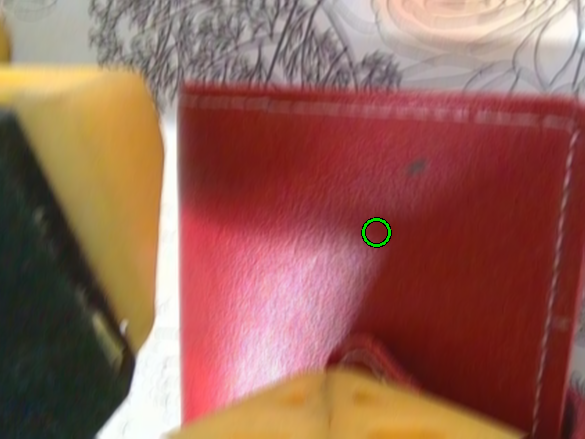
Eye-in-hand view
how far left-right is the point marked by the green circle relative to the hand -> right by 0.3 inches
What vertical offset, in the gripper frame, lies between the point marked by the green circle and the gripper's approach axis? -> up by 1.2 inches
